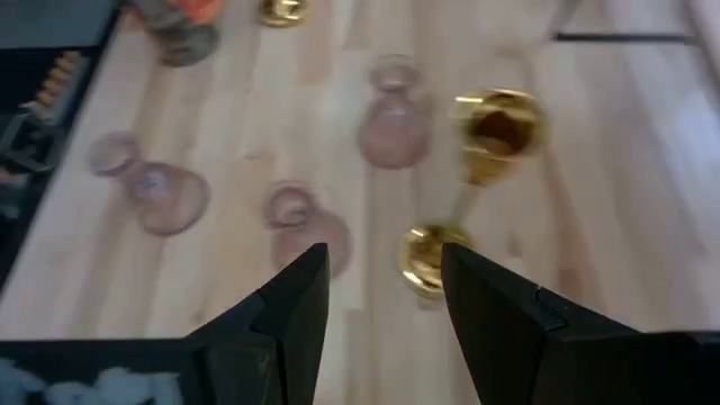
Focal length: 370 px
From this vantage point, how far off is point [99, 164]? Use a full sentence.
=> The estimated depth of point [99, 164] from the camera is 26 centimeters.
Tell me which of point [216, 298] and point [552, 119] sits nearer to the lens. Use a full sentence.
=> Point [216, 298] and point [552, 119] differ in depth, and the closer of them is point [216, 298].
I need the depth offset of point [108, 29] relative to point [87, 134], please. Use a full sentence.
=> The depth of point [108, 29] exceeds that of point [87, 134] by 7 centimeters.
